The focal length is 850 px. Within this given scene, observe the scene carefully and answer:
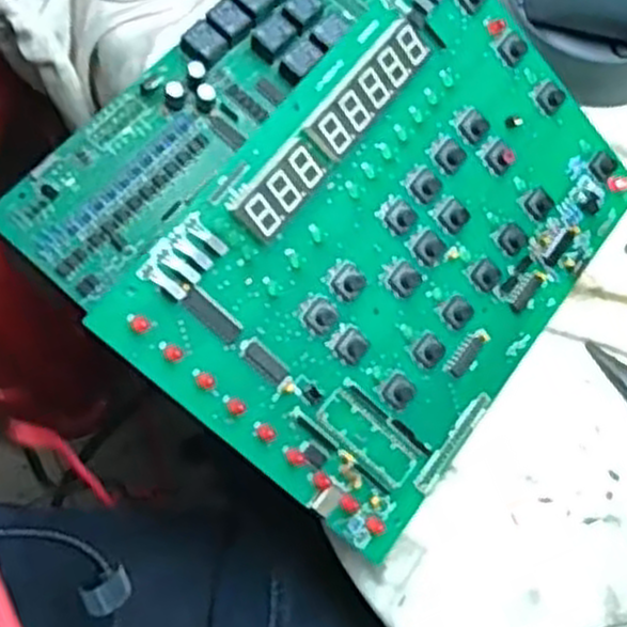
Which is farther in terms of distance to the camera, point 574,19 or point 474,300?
point 574,19

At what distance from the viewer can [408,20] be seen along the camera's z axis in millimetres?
342

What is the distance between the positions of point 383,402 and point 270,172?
10.7cm

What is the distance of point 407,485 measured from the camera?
1.207ft

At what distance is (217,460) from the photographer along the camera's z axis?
1.809 ft

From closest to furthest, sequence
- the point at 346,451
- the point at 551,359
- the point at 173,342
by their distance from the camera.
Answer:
the point at 173,342 < the point at 346,451 < the point at 551,359

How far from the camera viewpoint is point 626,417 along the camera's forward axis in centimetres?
38.6

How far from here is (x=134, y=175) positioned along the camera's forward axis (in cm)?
42.3

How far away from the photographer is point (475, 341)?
37.3 cm

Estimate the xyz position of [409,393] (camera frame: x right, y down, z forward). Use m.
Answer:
(0.040, 0.033, 0.357)

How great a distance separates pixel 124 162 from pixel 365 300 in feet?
0.499

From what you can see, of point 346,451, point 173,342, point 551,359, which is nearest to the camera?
point 173,342

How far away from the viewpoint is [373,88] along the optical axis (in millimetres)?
334

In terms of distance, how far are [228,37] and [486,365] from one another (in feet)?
0.685

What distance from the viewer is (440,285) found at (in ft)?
1.193

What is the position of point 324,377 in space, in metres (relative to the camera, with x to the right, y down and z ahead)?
(0.005, 0.026, 0.347)

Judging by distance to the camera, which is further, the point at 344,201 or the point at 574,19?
the point at 574,19

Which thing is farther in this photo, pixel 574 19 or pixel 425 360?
pixel 574 19

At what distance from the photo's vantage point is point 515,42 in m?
0.363

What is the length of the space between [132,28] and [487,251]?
265mm

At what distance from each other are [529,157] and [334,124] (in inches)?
3.97

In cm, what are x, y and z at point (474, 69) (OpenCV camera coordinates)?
(7.0, -10.6, 36.1)

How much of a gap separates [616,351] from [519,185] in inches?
3.78
